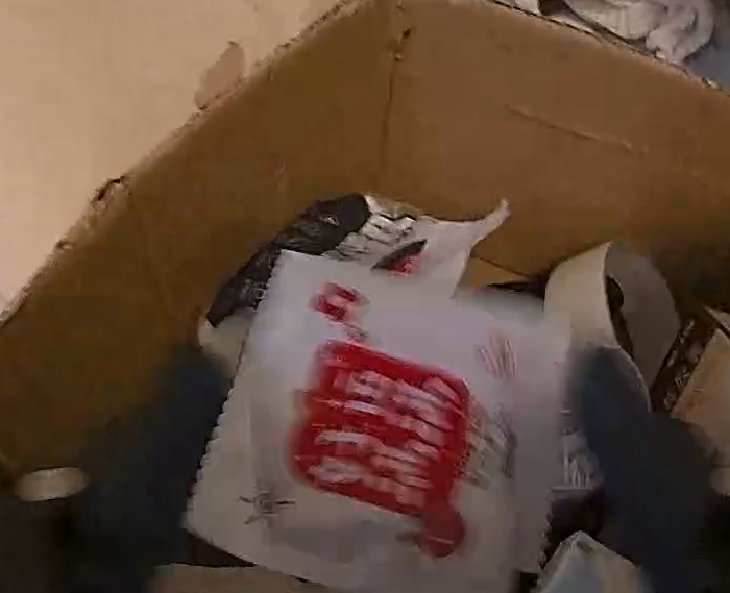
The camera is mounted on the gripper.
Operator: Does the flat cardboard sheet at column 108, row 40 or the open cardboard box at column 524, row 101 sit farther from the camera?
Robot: The flat cardboard sheet is the farther one.
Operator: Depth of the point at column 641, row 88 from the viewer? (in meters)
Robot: The depth is 0.229 m.
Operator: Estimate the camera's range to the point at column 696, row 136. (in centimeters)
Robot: 22.9 cm.
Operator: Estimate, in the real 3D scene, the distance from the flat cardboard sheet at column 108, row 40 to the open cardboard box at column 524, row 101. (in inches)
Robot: I'd say 8.9 in.
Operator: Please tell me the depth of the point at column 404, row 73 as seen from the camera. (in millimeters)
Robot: The depth is 277 mm.
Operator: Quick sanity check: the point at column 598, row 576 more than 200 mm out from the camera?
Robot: No.
